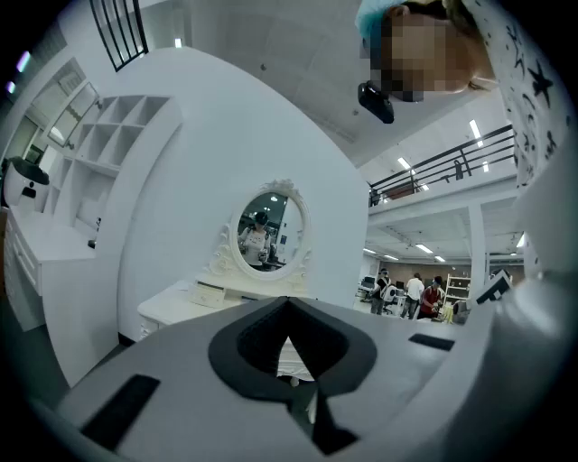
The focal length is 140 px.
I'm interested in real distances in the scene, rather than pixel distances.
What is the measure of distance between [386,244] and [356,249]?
482.9 centimetres

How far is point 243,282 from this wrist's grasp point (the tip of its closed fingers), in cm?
79.8

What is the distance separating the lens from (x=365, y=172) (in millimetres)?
4991

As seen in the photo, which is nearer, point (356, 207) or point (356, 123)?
point (356, 207)

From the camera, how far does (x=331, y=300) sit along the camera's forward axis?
1.028m

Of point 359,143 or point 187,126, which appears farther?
point 359,143

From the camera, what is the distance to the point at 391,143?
3576 mm

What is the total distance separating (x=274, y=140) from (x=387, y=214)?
3535 mm

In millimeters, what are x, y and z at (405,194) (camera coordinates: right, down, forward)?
(3104, -970, 2902)

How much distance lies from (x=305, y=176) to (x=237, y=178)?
0.533 metres

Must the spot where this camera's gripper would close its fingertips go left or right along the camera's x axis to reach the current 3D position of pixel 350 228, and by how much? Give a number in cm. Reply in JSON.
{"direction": "right", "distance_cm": 55.5}

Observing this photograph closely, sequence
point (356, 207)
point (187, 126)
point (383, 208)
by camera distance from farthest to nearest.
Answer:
1. point (383, 208)
2. point (356, 207)
3. point (187, 126)

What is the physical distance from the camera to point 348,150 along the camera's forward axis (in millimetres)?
4338

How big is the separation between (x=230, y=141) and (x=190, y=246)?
0.824 meters

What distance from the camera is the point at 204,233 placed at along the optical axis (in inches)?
31.31

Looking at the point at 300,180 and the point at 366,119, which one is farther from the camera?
the point at 366,119

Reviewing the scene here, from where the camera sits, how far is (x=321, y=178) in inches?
43.67

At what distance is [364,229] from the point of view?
125.6cm

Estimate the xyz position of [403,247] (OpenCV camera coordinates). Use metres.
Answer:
(4.619, 0.680, 4.546)

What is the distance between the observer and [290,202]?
1.001 m

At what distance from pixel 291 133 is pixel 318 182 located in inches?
20.60

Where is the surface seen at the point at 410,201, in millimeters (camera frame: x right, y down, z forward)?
(2750, -663, 2450)

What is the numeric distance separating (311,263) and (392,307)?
5.680 m

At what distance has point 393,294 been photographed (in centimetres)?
284.4

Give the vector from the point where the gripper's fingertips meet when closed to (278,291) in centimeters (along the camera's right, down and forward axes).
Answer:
(-7.4, 34.4, 73.0)

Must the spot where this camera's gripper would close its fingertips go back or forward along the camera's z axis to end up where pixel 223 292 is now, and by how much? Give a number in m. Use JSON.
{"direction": "forward", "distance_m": 0.533}

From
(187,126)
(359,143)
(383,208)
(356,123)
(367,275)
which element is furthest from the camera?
(367,275)
